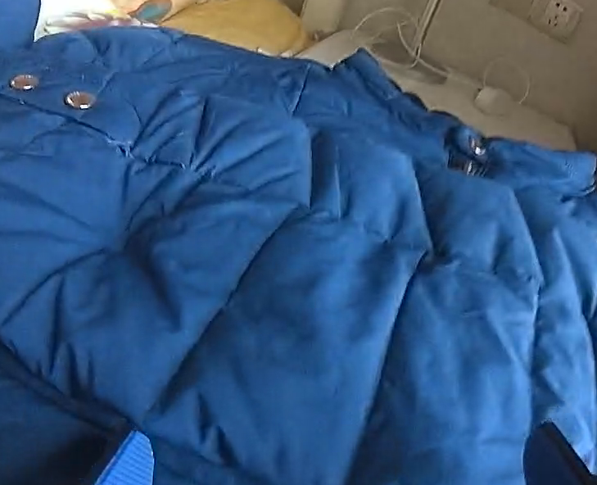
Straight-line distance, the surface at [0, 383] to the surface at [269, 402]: seventy-seven millimetres.
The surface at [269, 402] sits one hundred twenty-seven millimetres from the camera.
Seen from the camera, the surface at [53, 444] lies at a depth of one hundred twelve millimetres.
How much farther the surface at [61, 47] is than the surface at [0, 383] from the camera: one hundred forty-two millimetres.
